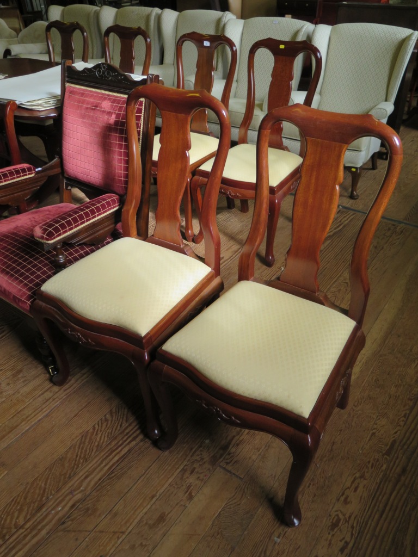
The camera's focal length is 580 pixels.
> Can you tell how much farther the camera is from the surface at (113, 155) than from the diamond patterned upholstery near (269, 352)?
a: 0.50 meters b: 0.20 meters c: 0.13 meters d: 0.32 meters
a
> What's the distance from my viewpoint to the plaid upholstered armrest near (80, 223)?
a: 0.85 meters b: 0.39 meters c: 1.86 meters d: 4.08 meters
c
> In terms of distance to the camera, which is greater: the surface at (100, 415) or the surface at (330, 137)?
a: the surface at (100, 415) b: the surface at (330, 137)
a
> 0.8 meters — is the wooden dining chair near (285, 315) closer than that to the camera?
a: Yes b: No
b
